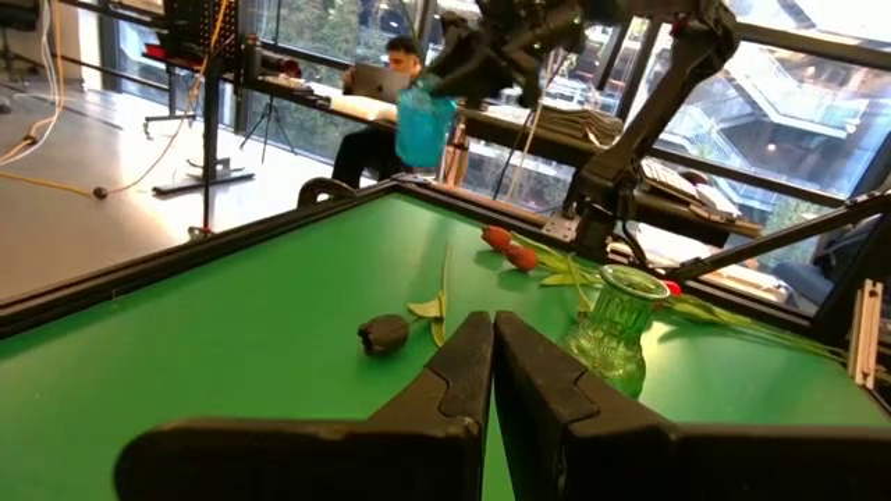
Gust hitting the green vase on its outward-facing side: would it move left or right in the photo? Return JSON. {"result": "left"}
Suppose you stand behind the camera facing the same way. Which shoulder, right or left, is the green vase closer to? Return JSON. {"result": "right"}
